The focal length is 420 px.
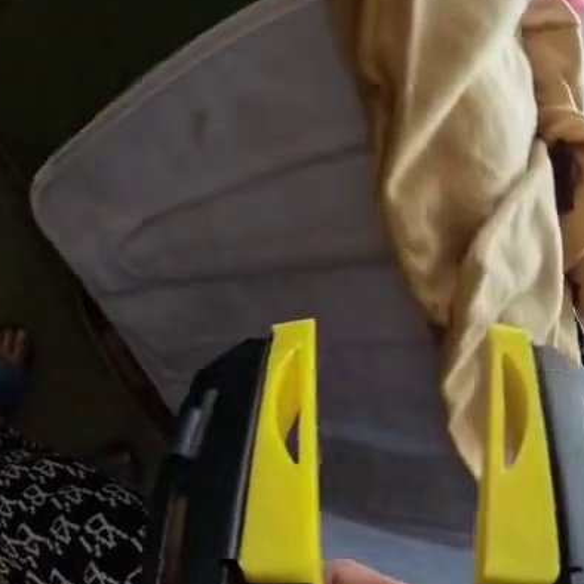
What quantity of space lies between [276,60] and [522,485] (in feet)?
0.773

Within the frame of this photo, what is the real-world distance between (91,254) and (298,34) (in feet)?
1.074

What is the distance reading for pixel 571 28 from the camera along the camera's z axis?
38.3 cm

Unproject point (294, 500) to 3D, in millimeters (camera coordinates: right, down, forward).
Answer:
(-1, 38, 71)

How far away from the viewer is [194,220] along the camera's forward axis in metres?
0.322

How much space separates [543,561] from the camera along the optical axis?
0.167ft

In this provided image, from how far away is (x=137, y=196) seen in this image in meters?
0.344

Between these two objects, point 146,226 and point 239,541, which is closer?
point 239,541

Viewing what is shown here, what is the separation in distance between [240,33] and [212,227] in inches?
5.50

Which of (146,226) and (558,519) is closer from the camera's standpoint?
(558,519)

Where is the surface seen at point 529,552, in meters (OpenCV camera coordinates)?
(0.038, 0.044, 0.053)

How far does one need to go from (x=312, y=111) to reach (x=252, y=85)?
0.042m

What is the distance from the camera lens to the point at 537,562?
5.1 cm

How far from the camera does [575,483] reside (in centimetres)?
6.1

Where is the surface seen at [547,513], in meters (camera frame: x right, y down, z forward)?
(0.044, 0.040, 0.058)

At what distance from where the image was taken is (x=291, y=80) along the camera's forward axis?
222 millimetres

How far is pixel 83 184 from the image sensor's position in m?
0.375

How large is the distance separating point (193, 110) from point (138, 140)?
0.066 meters

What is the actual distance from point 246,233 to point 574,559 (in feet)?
0.909

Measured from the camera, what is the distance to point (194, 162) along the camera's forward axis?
291 millimetres
